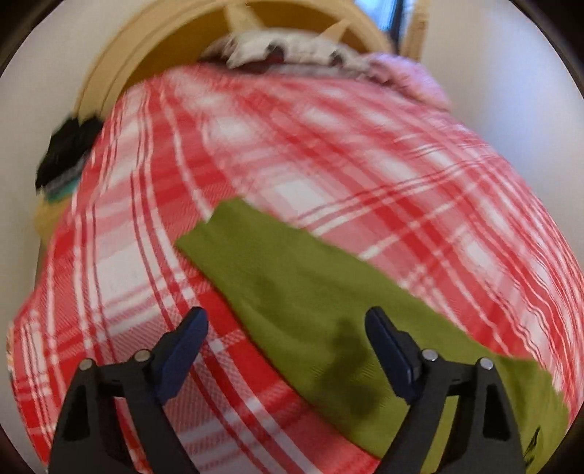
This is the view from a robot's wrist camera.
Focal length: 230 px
From where the picture was taken, the surface at (422, 364) is about 6.3 cm away.
Seen from the camera, the surface at (440, 162) lies at a depth of 33.0 cm.
From where the picture was taken, the surface at (241, 160) is about 22.6 cm away.
In this image, the depth of the surface at (158, 414) is roughly 4.0 cm.
Along the camera's viewing axis, the surface at (457, 253) is 19.0 cm out.
The surface at (457, 253) and the surface at (130, 225) are 31.7 cm apart.
